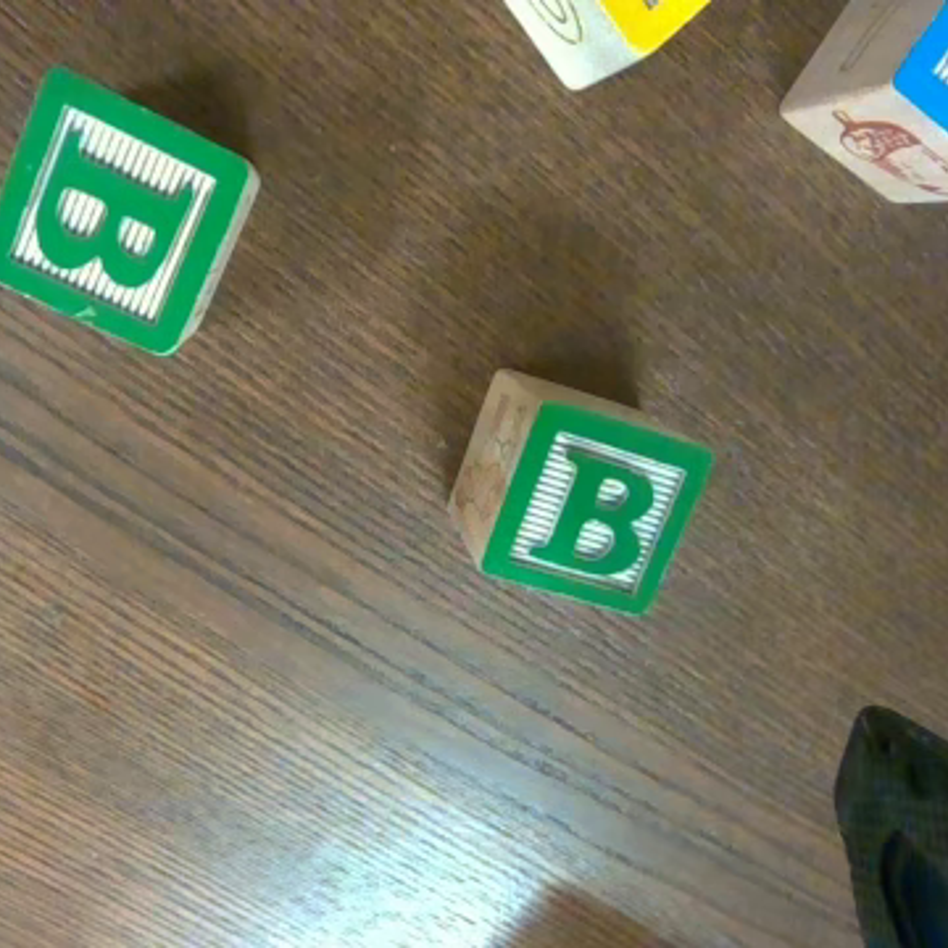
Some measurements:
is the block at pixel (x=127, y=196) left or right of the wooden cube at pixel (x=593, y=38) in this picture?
Left
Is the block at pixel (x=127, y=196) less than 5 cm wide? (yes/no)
Yes
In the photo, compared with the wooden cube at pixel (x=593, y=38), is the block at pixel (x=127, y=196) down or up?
Down
